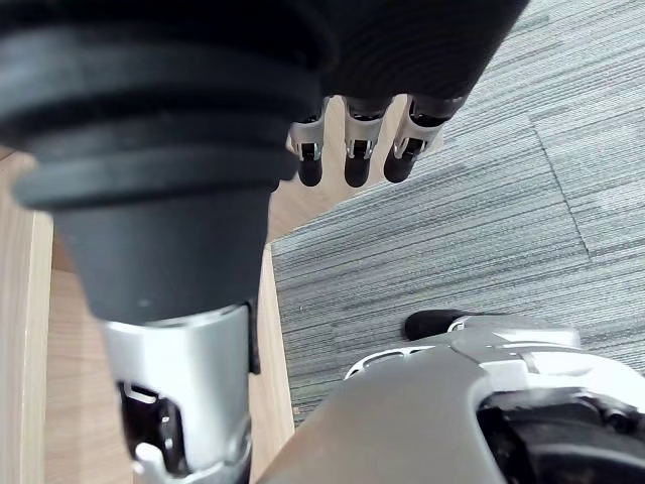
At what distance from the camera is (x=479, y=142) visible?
62.9cm

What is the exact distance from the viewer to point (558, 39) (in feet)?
2.041

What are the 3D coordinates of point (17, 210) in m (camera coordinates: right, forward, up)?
(-0.293, 0.296, 0.042)

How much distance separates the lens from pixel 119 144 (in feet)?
0.138

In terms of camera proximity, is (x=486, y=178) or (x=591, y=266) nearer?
(x=591, y=266)

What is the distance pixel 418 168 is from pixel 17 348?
685 mm

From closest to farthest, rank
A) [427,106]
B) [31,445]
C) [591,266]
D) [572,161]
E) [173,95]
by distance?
[173,95] < [427,106] < [31,445] < [591,266] < [572,161]

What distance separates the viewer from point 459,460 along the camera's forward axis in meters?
0.063

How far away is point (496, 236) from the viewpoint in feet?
1.892

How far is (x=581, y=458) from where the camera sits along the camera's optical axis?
0.078m

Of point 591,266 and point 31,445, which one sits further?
point 591,266

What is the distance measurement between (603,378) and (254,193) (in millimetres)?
136

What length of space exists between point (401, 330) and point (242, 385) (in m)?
0.582

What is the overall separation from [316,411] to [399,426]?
2.9cm

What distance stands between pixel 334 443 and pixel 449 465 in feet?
0.085

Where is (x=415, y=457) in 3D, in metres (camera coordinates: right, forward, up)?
(0.022, 0.066, -0.044)

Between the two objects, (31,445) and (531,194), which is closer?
(31,445)

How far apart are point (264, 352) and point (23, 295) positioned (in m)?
0.439

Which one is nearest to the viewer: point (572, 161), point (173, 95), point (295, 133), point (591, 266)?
point (173, 95)

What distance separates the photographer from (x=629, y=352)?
0.470 meters

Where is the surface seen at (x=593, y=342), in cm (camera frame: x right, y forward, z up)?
(45.6, 49.0, -14.6)

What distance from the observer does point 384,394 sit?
88 millimetres

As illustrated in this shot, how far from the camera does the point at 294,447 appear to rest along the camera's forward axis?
0.263 feet
